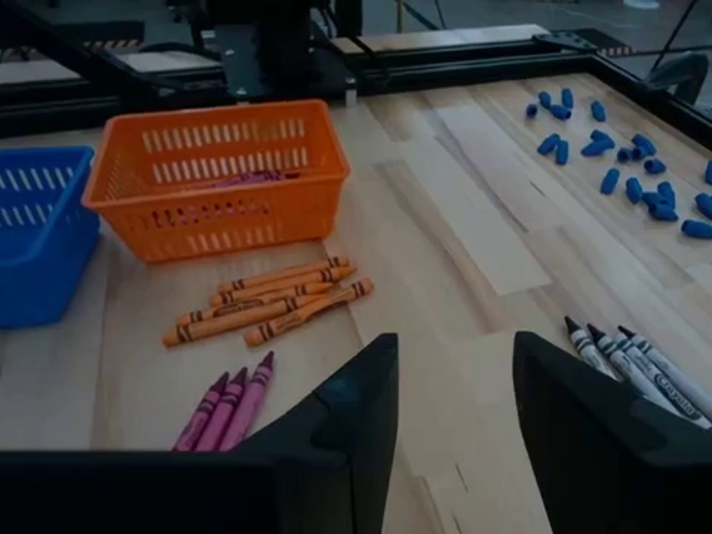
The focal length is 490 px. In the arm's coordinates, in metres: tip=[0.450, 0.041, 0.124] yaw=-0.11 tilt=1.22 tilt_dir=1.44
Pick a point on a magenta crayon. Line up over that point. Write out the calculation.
Magenta crayon: at (235, 387)
Spot straight below the gripper: below the image
Offset right in the image ~ -0.094 m
Offset up in the image ~ 0.074 m
Image right, in the arm's axes = (cos(yaw), sin(yaw)) = (cos(-0.11), sin(-0.11)) = (0.994, -0.110)
Image up, in the arm's axes = (-sin(yaw), cos(yaw)) = (0.110, 0.994)
Move = offset right * image right + offset up * image up = -0.094 * (0.994, -0.110) + 0.074 * (0.110, 0.994) = (-0.085, 0.084) m
New position = tip + move = (0.450, 0.041) + (-0.085, 0.084) = (0.365, 0.125) m
Distance to move = sqrt((-0.085)**2 + 0.084**2) = 0.120 m
Already lined up (within 0.02 m)? 0.120 >= 0.02, so no
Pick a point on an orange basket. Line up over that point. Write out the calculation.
Orange basket: at (178, 215)
Spot straight below the gripper: below the image
Offset right in the image ~ -0.145 m
Offset up in the image ~ 0.168 m
Image right, in the arm's axes = (cos(yaw), sin(yaw)) = (cos(-0.11), sin(-0.11)) = (0.994, -0.110)
Image up, in the arm's axes = (-sin(yaw), cos(yaw)) = (0.110, 0.994)
Move = offset right * image right + offset up * image up = -0.145 * (0.994, -0.110) + 0.168 * (0.110, 0.994) = (-0.126, 0.183) m
New position = tip + move = (0.450, 0.041) + (-0.126, 0.183) = (0.324, 0.224) m
Distance to move = sqrt((-0.126)**2 + 0.183**2) = 0.222 m
Already lined up (within 0.02 m)? 0.222 >= 0.02, so no
